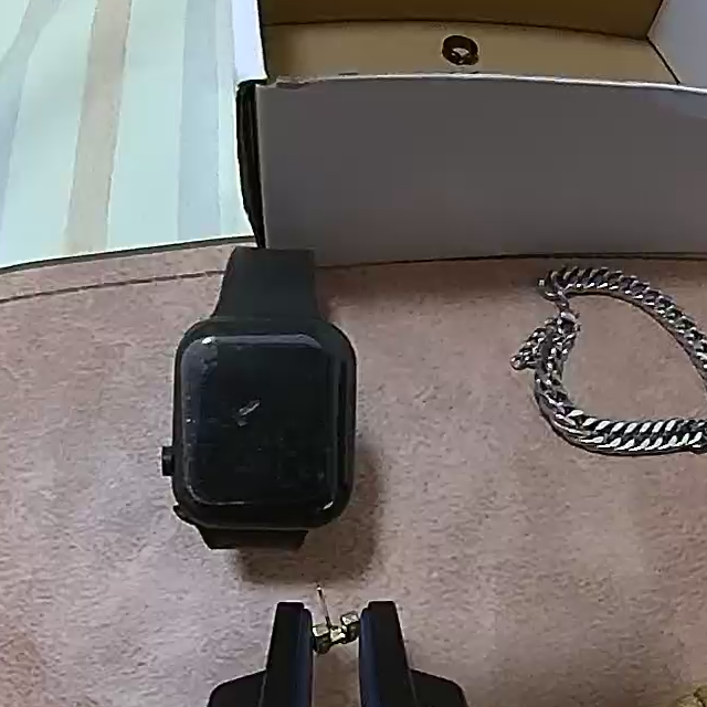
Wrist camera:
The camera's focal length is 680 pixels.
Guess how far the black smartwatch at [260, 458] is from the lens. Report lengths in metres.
0.121 m
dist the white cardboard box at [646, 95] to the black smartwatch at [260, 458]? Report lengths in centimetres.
11.6 cm
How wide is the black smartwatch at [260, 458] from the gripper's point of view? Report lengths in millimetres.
33 mm
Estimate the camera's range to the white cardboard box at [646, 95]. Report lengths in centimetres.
12.5 cm
